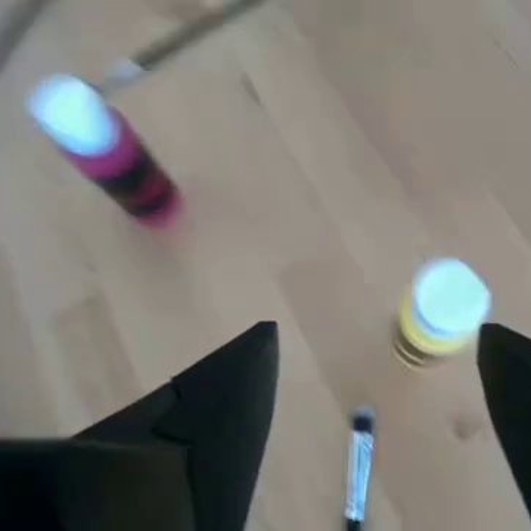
Does a leftward nudge carry the cap at (70,111) toward the centre or away from the centre of the image?
Options: toward the centre | away from the centre
away from the centre
For the quickest grab of the bottle at (93,134), should the gripper parked at the right or left edge of the picture be used?
Options: left | right
left
